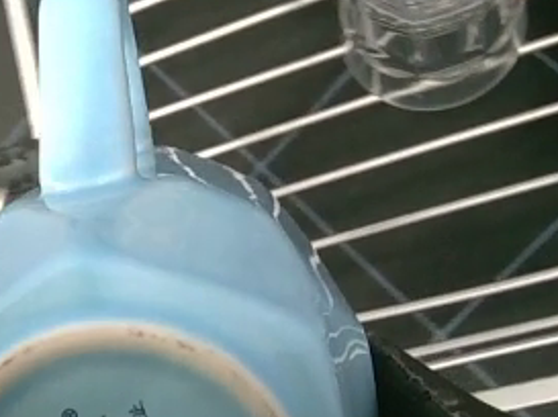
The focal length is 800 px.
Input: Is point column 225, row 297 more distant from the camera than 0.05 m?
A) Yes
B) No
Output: A) Yes
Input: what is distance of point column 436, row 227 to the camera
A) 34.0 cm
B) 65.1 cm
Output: A) 34.0 cm
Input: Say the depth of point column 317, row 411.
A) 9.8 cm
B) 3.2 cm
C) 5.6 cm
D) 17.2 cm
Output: A) 9.8 cm
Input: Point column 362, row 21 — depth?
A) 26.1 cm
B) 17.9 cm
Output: A) 26.1 cm
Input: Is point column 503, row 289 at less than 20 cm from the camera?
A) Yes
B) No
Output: B) No
